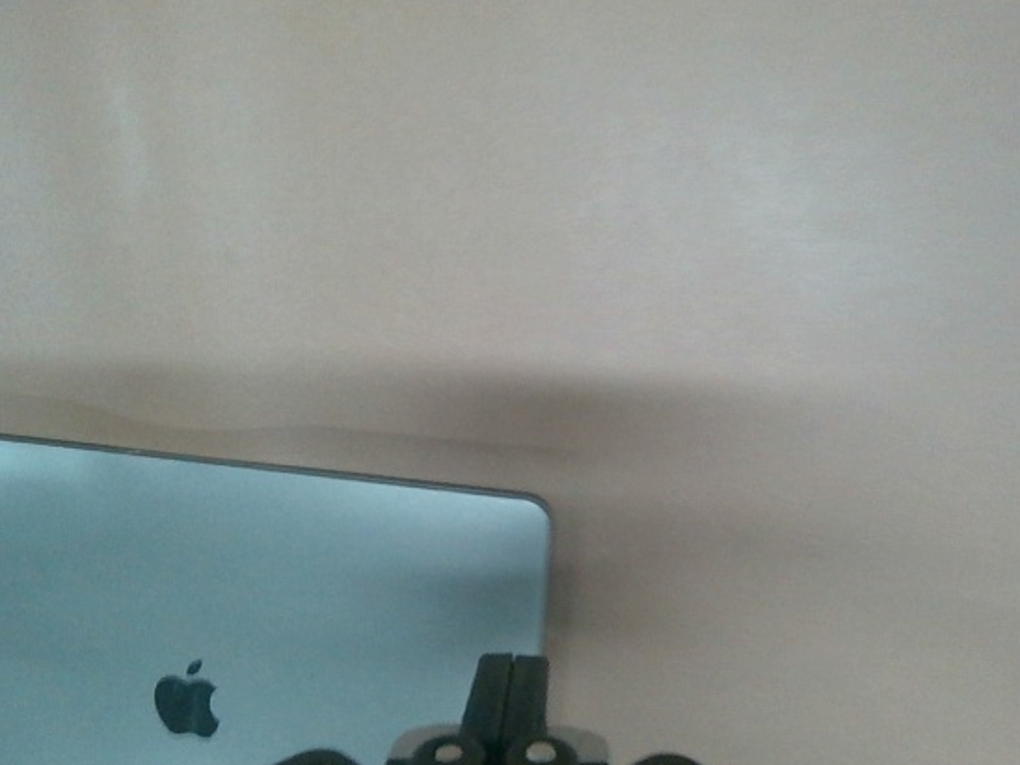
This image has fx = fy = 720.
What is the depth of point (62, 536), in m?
0.304
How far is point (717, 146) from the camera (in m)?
0.262
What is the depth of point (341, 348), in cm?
28.9
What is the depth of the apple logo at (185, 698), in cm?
32.8
